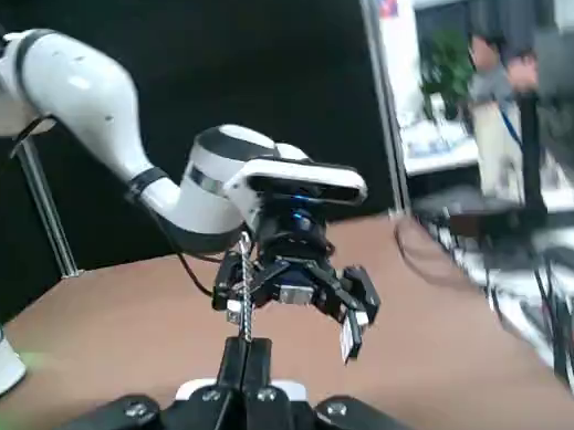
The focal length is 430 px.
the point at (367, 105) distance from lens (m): 1.35
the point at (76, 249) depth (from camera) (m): 1.50
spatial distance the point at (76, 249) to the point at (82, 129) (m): 1.10
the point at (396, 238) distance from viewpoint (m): 1.21
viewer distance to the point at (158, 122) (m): 1.37
